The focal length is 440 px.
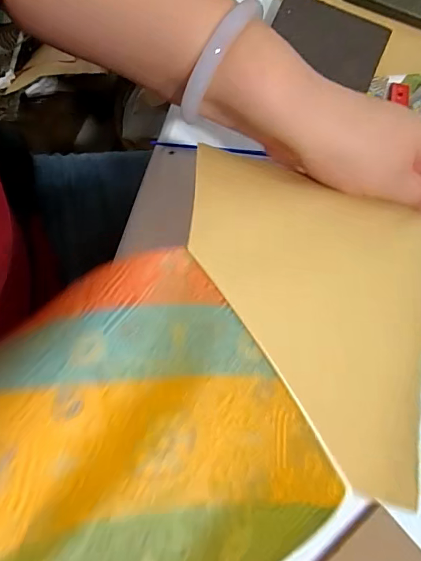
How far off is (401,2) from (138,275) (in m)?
0.39

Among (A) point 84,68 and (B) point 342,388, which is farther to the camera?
(A) point 84,68

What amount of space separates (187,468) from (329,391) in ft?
0.40

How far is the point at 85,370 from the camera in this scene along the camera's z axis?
165 millimetres

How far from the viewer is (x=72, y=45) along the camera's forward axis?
28.1cm

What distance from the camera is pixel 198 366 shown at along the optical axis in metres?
0.20

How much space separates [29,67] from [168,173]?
0.52 meters

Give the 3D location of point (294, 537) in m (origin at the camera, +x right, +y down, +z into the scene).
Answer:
(0.033, 0.106, 0.207)

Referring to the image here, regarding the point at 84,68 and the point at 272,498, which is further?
the point at 84,68

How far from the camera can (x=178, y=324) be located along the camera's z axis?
193mm

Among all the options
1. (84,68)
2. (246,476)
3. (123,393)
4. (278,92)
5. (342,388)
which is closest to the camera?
(123,393)

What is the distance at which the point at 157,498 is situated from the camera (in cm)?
17.5

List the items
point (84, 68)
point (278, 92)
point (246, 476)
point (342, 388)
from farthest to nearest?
1. point (84, 68)
2. point (342, 388)
3. point (278, 92)
4. point (246, 476)

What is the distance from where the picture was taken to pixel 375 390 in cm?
28.1

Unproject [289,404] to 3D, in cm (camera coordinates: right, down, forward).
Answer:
(3.4, 5.4, 21.5)

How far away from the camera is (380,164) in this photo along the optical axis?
0.26 metres

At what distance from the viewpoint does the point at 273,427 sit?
0.21 m

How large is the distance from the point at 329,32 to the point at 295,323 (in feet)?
0.88

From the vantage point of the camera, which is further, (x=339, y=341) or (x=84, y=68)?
(x=84, y=68)

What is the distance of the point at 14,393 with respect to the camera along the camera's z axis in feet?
0.51

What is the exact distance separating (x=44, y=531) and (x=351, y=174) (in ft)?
0.76

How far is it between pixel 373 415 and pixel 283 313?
0.07 metres

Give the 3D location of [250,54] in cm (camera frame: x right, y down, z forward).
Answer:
(2.2, -13.2, 24.4)
